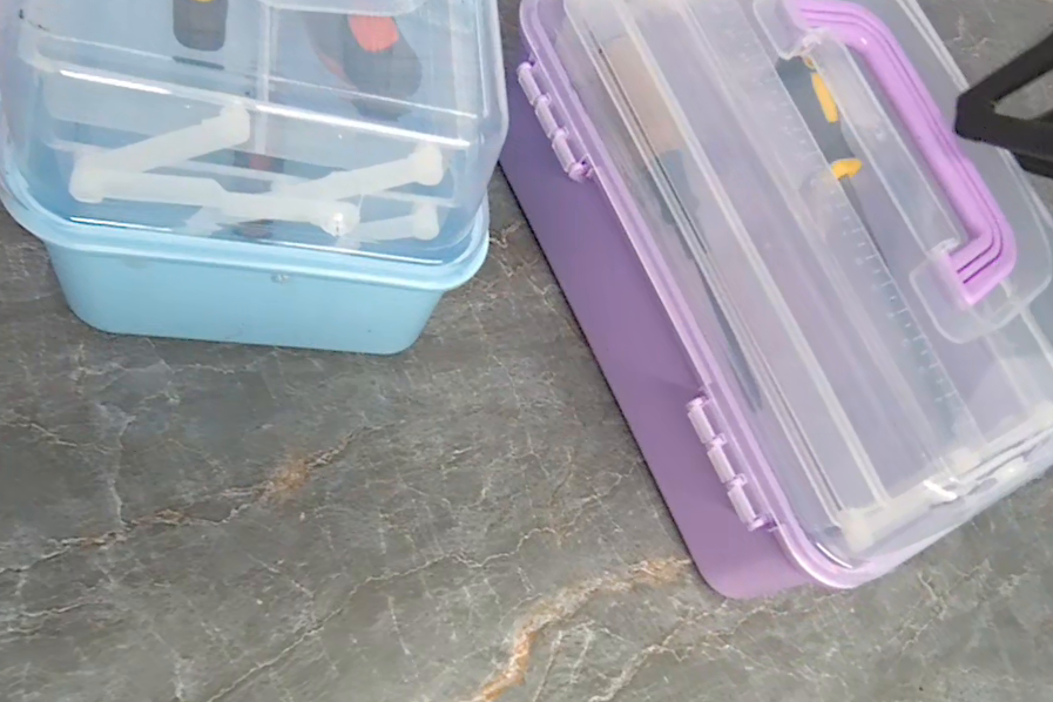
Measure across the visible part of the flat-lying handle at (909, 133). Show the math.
True size ≈ 14.5 cm
Edges: (828, 0), (1000, 282)
Apparent size = sqrt((1000 - 828)^2 + (282 - 0)^2) = 330 px
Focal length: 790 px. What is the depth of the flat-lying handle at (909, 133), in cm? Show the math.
Depth = focal length * true size / apparent size = 790 * 14.5 / 330 = 34.7 cm
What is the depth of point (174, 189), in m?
0.235
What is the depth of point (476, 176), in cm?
25.1
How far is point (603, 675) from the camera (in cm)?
32.8
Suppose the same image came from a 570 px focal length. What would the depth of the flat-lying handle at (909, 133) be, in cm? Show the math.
Depth = focal length * true size / apparent size = 570 * 14.5 / 330 = 25.0 cm
